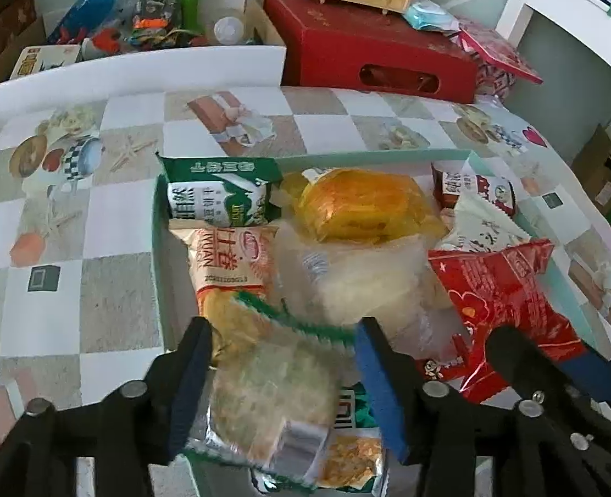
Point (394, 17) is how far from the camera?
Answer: approximately 52.0 centimeters
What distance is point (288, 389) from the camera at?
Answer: approximately 12.5 centimeters
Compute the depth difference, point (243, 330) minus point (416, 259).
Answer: approximately -3.7 centimeters
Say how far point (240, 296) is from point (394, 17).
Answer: approximately 62.0 centimeters
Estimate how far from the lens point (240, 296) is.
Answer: approximately 15.7 centimeters
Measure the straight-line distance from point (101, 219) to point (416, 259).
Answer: approximately 21.3 centimeters
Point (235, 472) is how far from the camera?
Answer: approximately 14.3 centimeters
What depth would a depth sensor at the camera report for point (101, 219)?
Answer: approximately 21.3 centimeters
